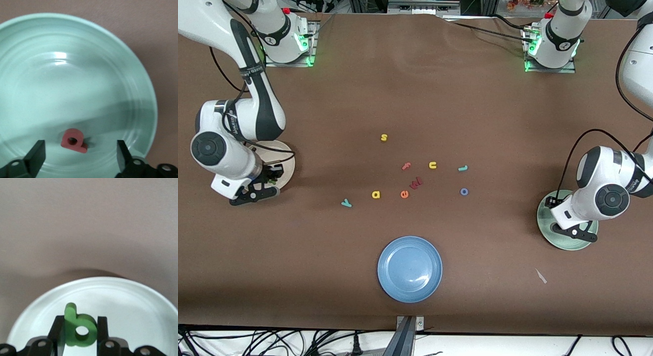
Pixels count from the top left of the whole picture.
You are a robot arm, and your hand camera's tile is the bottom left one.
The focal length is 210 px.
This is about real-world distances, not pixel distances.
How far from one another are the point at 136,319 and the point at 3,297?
14.9cm

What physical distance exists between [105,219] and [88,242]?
0.029m

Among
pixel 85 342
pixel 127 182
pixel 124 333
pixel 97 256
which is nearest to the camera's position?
pixel 85 342

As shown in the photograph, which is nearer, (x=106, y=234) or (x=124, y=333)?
(x=106, y=234)

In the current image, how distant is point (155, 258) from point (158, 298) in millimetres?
42

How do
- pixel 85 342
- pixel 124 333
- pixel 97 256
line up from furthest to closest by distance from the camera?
1. pixel 124 333
2. pixel 97 256
3. pixel 85 342

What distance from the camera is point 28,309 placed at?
21.0 centimetres

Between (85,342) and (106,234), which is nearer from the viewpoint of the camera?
(85,342)

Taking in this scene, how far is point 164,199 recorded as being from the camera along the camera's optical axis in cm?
20.3

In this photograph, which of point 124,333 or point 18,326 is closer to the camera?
point 18,326

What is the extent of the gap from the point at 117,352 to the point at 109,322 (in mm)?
125

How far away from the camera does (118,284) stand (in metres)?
0.214

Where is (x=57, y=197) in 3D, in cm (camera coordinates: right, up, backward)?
(-3.0, 6.8, -19.9)

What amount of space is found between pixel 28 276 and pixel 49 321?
0.055 metres

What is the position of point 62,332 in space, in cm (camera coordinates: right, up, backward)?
(-1.8, -4.5, -14.6)

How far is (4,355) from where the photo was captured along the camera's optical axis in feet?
0.362

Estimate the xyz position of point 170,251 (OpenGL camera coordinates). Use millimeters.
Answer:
(87, 17, -219)

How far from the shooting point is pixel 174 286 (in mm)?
232

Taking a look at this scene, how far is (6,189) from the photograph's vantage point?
196mm

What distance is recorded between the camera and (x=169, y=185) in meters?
0.199

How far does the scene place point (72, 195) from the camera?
7.85 inches

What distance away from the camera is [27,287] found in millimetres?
227

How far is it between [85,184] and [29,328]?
16.0 cm
